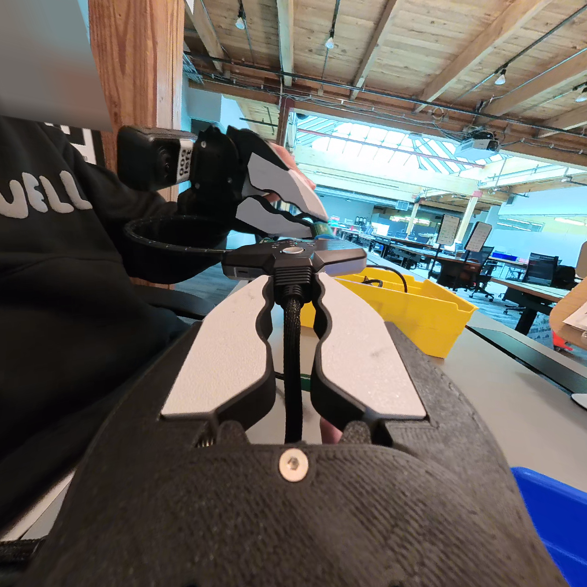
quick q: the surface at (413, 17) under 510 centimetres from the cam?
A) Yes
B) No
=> A
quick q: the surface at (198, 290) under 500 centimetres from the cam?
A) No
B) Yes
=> B
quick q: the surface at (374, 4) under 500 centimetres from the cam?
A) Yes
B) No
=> A
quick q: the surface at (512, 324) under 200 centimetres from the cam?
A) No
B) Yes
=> A
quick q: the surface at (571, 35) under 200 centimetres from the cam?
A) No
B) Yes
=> A
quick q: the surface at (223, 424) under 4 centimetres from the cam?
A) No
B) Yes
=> A
